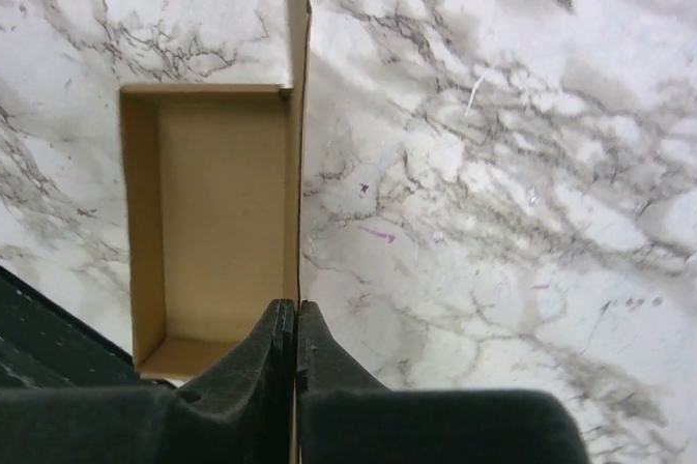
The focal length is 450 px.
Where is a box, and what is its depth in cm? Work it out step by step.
Position in the image: (211, 135)
Endpoints: (125, 185), (300, 191)
Span in the image = sqrt((300 - 125)^2 + (191 - 185)^2) = 175 px
Real span ≈ 11.3 cm
Depth = focal length * real span / span in the image = 450 * 11.3 / 175 = 29.1 cm
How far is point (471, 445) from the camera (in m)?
0.030
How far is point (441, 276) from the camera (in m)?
0.320
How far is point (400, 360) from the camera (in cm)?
33.7
